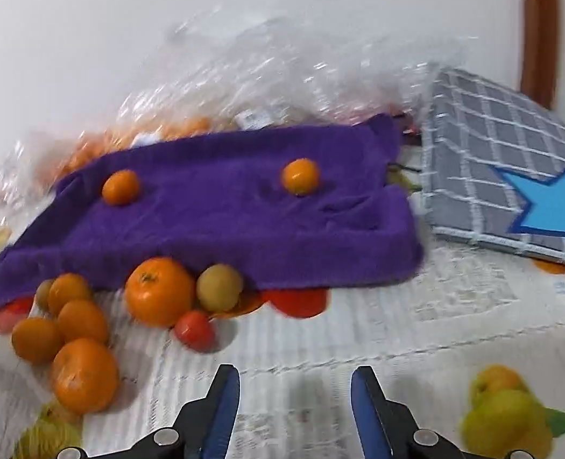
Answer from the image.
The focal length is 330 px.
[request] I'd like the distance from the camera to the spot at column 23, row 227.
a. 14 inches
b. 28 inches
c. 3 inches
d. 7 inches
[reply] a
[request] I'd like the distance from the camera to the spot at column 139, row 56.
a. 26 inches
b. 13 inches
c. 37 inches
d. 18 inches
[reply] d
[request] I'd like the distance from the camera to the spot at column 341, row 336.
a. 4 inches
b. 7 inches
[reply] b
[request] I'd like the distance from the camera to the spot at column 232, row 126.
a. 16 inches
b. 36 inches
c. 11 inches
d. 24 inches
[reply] a
